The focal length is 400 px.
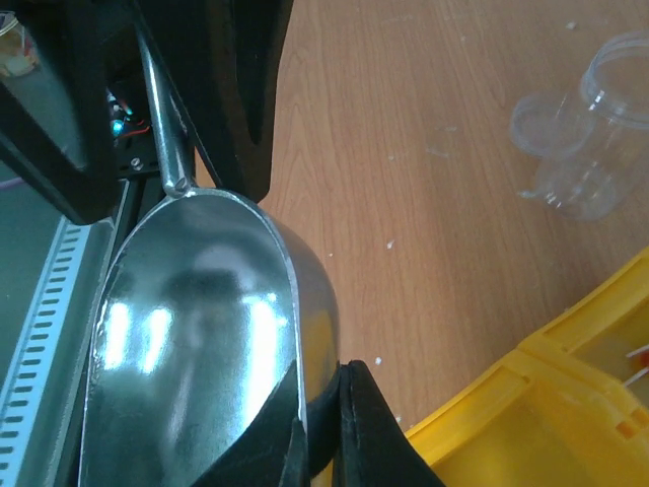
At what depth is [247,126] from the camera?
0.097 meters

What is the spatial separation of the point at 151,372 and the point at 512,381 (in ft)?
0.660

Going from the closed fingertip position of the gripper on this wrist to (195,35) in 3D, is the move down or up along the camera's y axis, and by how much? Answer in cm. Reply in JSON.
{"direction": "up", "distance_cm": 7.3}

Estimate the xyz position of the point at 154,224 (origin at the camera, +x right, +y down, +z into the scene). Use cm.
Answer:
(-4.2, -0.4, 9.8)

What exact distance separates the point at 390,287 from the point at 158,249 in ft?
0.764

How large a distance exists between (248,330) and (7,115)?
7.6 centimetres

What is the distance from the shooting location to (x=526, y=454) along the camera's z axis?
0.246 metres

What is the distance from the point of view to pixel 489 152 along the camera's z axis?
0.354 meters

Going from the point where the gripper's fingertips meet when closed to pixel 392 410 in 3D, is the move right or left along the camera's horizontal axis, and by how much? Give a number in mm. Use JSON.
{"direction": "right", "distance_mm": 46}

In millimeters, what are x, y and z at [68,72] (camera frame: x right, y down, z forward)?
(-71, -47, 108)

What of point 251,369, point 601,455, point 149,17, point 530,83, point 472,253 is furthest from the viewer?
point 530,83

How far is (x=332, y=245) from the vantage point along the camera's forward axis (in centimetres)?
34.0

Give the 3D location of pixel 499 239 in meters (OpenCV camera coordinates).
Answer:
(0.139, -0.002, 0.316)

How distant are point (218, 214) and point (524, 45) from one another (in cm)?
43.4

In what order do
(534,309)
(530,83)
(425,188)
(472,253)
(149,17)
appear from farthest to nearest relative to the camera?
1. (530,83)
2. (425,188)
3. (472,253)
4. (534,309)
5. (149,17)

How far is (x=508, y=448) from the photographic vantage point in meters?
0.249

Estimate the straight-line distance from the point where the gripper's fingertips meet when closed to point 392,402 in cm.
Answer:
20.2

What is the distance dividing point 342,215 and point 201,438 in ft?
0.859

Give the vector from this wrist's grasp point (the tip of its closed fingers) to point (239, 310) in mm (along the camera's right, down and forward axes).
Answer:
(-25, -15, 15)

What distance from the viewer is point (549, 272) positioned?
0.297 meters

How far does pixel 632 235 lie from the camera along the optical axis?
298 mm

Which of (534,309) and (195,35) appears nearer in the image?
(195,35)

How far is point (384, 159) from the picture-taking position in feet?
1.217

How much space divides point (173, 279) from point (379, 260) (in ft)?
0.764

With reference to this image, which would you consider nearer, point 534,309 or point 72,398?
point 534,309

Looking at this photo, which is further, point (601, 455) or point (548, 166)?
point (548, 166)

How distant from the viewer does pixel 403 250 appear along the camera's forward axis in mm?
326
